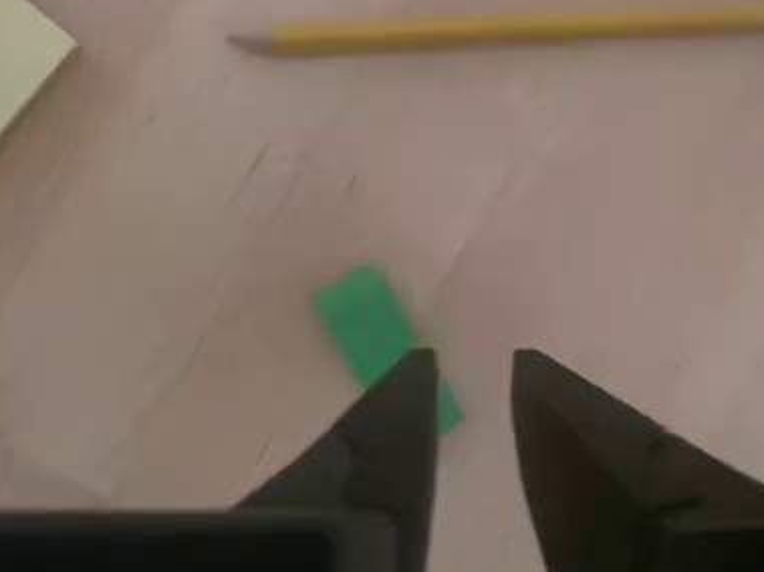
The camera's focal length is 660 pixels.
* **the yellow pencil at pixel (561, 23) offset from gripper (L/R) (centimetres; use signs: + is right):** 3.1
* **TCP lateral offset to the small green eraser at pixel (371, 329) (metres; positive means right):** -0.018
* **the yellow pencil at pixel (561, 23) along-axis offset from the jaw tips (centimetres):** 8.7
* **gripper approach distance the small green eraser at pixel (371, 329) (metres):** 0.060
